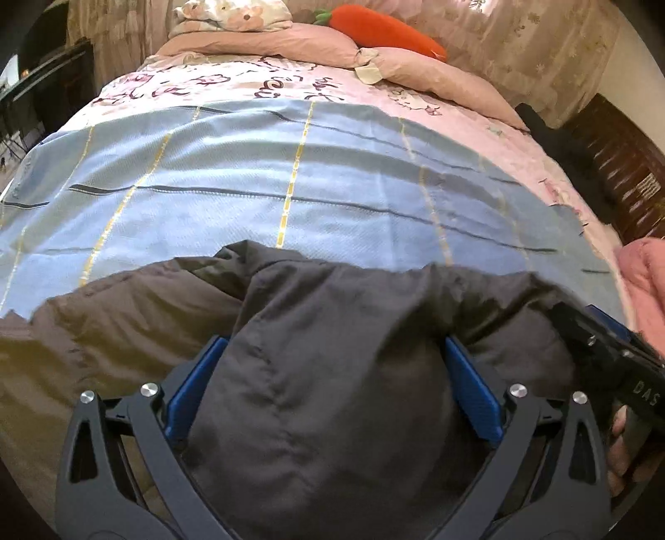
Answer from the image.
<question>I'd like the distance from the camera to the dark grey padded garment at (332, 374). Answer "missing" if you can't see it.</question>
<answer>The dark grey padded garment at (332, 374) sits about 9.4 cm away.</answer>
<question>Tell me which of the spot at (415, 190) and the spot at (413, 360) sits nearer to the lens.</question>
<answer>It's the spot at (413, 360).</answer>
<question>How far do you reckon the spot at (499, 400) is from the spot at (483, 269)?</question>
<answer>I'd say 21.4 cm.</answer>
